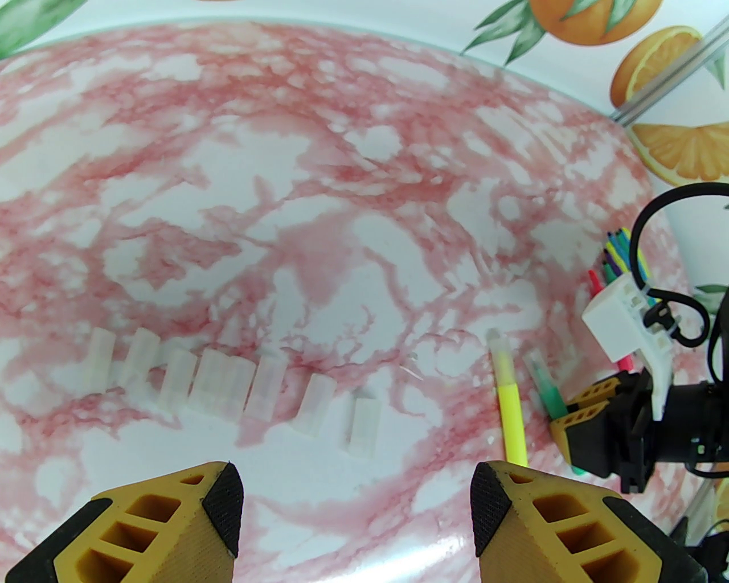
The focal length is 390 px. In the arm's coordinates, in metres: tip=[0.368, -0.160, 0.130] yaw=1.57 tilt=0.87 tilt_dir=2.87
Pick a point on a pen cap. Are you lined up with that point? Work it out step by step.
Pen cap: at (499, 347)
Where the gripper would land, going straight down: (269, 449)
Offset right in the picture ≈ 0.163 m
Offset up in the picture ≈ 0.067 m
Picture right, in the arm's axes = (cos(yaw), sin(yaw)) = (cos(1.57), sin(1.57)) = (0.001, 1.000)
Picture up, in the arm's axes = (-sin(yaw), cos(yaw)) = (-1.000, 0.001)
Move = offset right × picture right + offset up × picture up = 0.163 × (0.001, 1.000) + 0.067 × (-1.000, 0.001) = (-0.067, 0.163) m
Goal = tip + move = (0.368, -0.160) + (-0.067, 0.163) = (0.301, 0.003) m
Length of the move = √((-0.067)² + 0.163²) = 0.176 m
Lined up (within 0.02 m)? 0.176 ≥ 0.02, so no
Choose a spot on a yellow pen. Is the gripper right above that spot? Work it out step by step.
Yellow pen: at (507, 389)
Where the gripper would land, going straight down: (269, 449)
Offset right in the picture ≈ 0.164 m
Offset up in the picture ≈ 0.034 m
Picture right, in the arm's axes = (cos(yaw), sin(yaw)) = (cos(1.57), sin(1.57)) = (0.001, 1.000)
Picture up, in the arm's axes = (-sin(yaw), cos(yaw)) = (-1.000, 0.001)
Move = offset right × picture right + offset up × picture up = 0.164 × (0.001, 1.000) + 0.034 × (-1.000, 0.001) = (-0.034, 0.164) m
Goal = tip + move = (0.368, -0.160) + (-0.034, 0.164) = (0.334, 0.004) m
Length of the move = √((-0.034)² + 0.164²) = 0.167 m
Lined up (within 0.02 m)? 0.167 ≥ 0.02, so no
